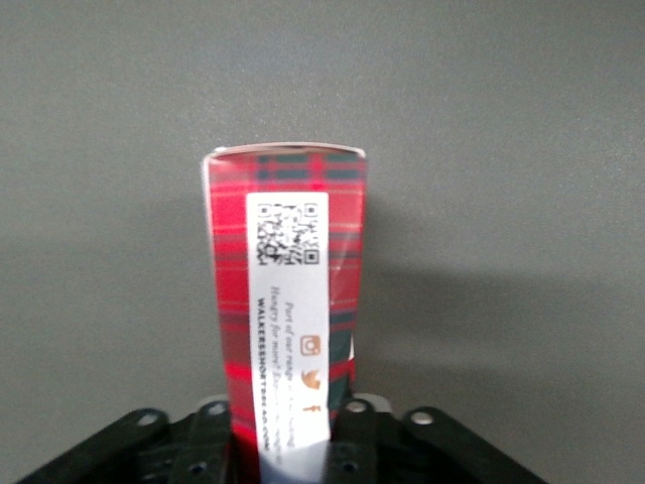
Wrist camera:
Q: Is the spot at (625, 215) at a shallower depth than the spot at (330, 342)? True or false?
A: False
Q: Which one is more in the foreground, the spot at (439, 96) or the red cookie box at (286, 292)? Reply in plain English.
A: The red cookie box at (286, 292) is closer to the camera.
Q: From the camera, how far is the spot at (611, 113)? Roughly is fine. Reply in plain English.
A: Approximately 7 inches.
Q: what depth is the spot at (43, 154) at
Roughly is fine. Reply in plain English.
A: I'd say 8 inches.
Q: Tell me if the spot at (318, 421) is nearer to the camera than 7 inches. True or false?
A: True
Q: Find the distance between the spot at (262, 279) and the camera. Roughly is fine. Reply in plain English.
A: Its depth is about 4 inches.
